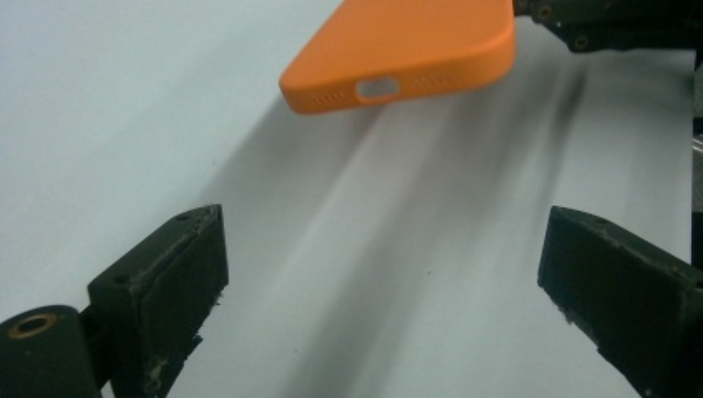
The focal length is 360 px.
How far away from the viewer does the spot at pixel (596, 146) sit? (Unit: meters)
=> 0.232
distance camera the spot at pixel (630, 126)
(Unit: meters)
=> 0.243
What is the true 3D distance from the spot at pixel (93, 19) to the spot at pixel (204, 121)? (Unit: meters)
=> 0.114
Give me the range from the camera to the spot at pixel (174, 30). (Unit: meters)
=> 0.234
Is the spot at pixel (93, 19) in excess of 0.1 m from the lens?
=> Yes.
Estimate depth: the spot at pixel (463, 324). (Unit: meters)
=> 0.171
